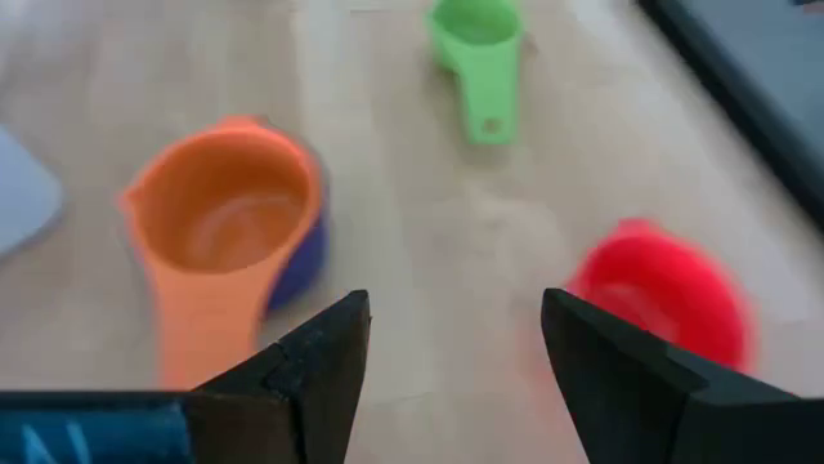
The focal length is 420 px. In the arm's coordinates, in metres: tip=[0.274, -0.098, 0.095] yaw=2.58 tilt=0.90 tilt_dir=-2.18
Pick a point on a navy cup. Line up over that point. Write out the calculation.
Navy cup: at (305, 262)
Going straight down, the gripper lands at: (422, 388)
Offset right in the picture: about -0.057 m
Offset up in the picture: about 0.050 m
Picture right, in the arm's axes = (cos(yaw), sin(yaw)) = (cos(2.58), sin(2.58)) = (-0.846, 0.533)
Picture up, in the arm's axes = (-sin(yaw), cos(yaw)) = (-0.533, -0.846)
Move = offset right * picture right + offset up * picture up = -0.057 * (-0.846, 0.533) + 0.050 * (-0.533, -0.846) = (0.022, -0.073) m
New position = tip + move = (0.274, -0.098) + (0.022, -0.073) = (0.296, -0.171) m
Distance to move = sqrt(0.022^2 + (-0.073)^2) = 0.076 m
Lined up before the move (within 0.02 m)? 0.076 >= 0.02, so no
